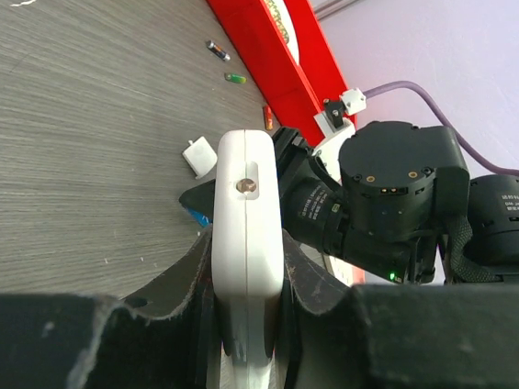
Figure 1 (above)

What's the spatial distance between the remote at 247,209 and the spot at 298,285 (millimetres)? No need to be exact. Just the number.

23

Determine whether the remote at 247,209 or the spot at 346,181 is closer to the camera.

remote at 247,209

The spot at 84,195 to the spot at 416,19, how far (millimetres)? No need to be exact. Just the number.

837

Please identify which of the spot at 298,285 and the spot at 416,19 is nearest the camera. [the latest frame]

spot at 298,285

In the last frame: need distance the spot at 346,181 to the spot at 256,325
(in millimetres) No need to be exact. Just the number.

135

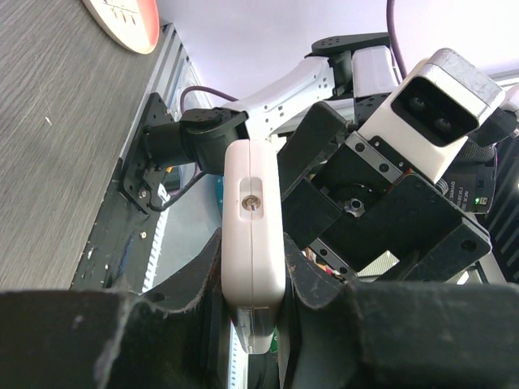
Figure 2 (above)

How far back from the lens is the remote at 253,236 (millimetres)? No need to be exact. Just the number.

82

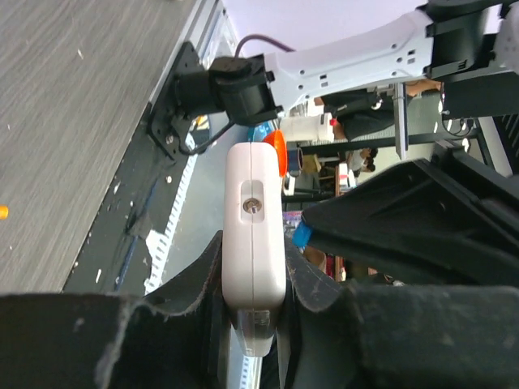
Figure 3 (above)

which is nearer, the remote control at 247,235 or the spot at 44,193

remote control at 247,235

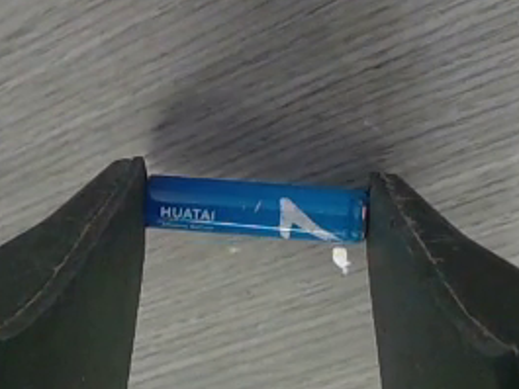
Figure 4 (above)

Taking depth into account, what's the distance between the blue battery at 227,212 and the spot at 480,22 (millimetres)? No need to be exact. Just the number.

58

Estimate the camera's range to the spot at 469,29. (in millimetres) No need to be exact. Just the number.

135

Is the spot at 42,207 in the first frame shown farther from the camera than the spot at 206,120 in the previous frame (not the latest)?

no

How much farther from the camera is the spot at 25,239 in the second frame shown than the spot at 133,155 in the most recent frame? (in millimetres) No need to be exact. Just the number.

103

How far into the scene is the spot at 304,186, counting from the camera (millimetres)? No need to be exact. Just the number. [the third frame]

4128

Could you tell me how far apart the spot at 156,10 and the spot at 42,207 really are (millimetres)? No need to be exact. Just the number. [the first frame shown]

279

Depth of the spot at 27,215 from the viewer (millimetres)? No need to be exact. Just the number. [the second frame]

267

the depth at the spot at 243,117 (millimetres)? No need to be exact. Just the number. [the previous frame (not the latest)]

421

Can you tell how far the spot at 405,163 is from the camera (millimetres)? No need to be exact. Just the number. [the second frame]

202

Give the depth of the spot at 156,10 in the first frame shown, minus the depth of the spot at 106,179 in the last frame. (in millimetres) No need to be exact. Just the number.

266

